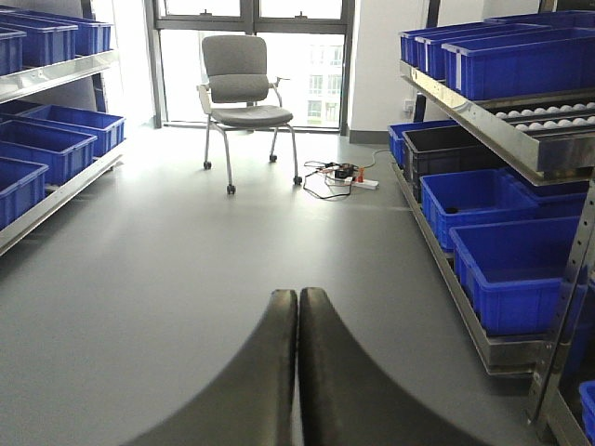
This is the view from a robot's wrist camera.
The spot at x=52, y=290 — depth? 1.82 metres.
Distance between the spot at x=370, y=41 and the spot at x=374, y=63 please I get 0.17 metres.
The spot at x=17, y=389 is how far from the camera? I'd estimate 1.35 metres.
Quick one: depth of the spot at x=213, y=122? Around 3.00 metres.
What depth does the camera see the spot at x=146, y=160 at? Somewhere near 3.34 metres.
